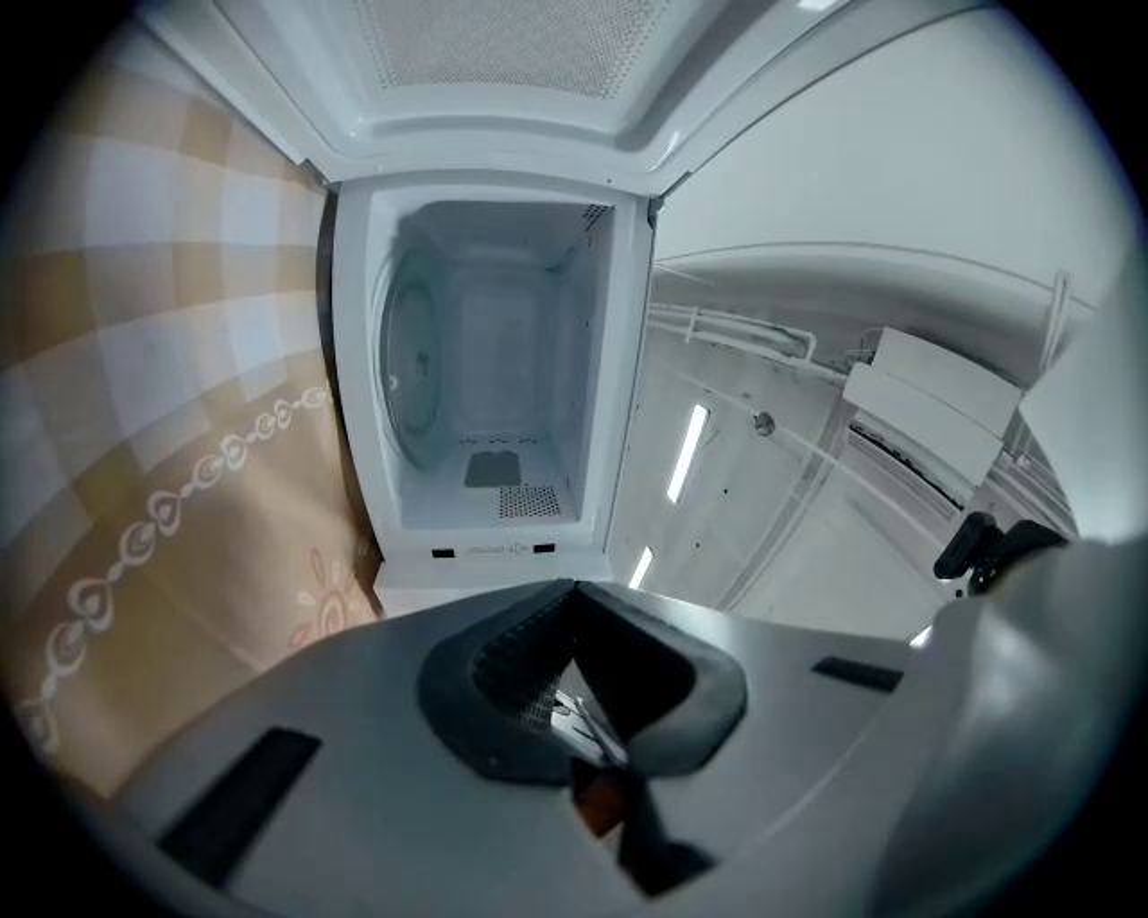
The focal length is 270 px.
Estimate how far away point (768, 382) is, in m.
2.46
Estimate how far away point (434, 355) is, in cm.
33.7
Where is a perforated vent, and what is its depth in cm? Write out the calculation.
Position in the image: (521, 502)
Opposite edges: (499, 502), (556, 502)
Apparent size = 556 - 499 = 57 px
Physical size ≈ 6.3 cm
Depth = focal length × physical size / apparent size = 270 × 6.3 / 57 = 29.8 cm
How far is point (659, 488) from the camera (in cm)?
404.1
